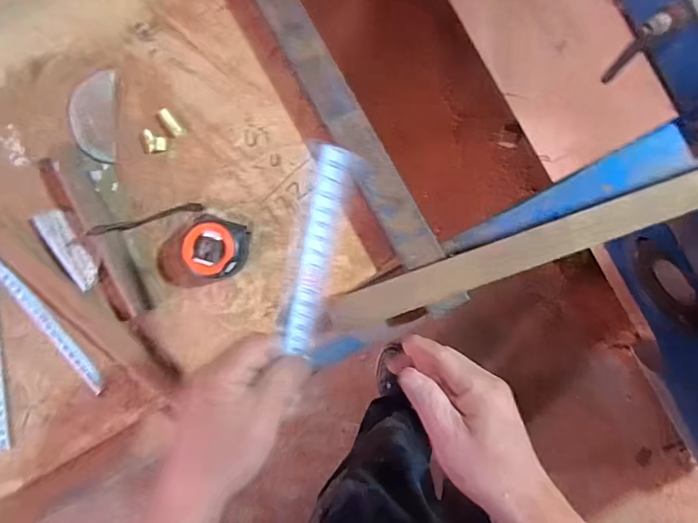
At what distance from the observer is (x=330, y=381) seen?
4.221 feet

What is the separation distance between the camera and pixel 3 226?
0.514 metres

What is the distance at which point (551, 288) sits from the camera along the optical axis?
3.998ft

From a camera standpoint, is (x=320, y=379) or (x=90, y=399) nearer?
(x=90, y=399)

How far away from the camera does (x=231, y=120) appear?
48.6cm

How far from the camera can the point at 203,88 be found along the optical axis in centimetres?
49.0

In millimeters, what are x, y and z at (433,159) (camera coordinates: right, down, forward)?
(236, -281, 1221)

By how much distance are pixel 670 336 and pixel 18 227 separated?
3.232 feet

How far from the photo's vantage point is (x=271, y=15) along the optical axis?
0.451m

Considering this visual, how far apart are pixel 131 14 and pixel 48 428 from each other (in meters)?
0.451

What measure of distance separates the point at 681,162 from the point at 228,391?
19.27 inches

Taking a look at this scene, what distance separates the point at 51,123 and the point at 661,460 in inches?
59.11

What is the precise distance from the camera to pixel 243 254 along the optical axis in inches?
18.31

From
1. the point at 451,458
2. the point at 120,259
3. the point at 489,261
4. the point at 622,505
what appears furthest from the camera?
the point at 622,505

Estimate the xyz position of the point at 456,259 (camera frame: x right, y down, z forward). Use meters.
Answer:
(0.102, -0.001, 0.415)

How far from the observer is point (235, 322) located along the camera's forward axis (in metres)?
0.481

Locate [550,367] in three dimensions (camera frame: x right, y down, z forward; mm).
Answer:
(592, 310, 1270)

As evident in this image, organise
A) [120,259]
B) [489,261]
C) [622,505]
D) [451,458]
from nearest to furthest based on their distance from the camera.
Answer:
[451,458]
[489,261]
[120,259]
[622,505]

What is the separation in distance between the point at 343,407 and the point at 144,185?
0.948 metres

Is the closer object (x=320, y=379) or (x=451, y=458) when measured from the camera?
(x=451, y=458)

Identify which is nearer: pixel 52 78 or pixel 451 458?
pixel 451 458

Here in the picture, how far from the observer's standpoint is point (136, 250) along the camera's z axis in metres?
0.484

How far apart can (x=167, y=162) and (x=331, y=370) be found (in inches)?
35.85
